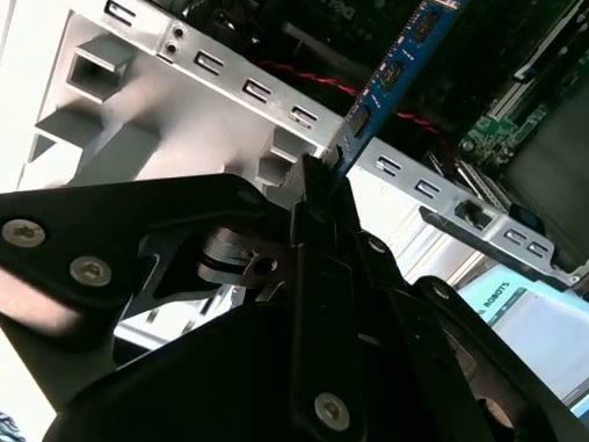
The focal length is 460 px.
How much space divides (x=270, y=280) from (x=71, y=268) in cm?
4.7

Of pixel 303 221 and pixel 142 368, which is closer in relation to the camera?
pixel 142 368

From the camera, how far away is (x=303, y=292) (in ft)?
0.288

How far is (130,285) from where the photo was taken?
0.256ft

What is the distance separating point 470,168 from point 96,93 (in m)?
0.278

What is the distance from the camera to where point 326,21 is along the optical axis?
31.7cm

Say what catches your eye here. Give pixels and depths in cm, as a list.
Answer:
- ram (402, 56): 14.0 cm

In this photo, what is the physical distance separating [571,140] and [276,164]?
0.699 feet

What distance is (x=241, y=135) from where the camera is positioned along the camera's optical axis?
0.370 m

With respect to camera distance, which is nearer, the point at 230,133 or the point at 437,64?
the point at 437,64

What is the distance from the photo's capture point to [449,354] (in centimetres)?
9.1

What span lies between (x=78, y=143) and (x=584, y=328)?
49.4 cm

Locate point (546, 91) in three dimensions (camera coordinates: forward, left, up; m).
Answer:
(0.340, -0.187, 0.096)

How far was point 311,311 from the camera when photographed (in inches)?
3.30

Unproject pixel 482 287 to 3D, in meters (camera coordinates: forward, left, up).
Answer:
(0.415, -0.169, -0.059)

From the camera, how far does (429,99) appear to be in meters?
0.344

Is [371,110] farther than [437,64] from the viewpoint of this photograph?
No

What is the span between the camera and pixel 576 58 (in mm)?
328
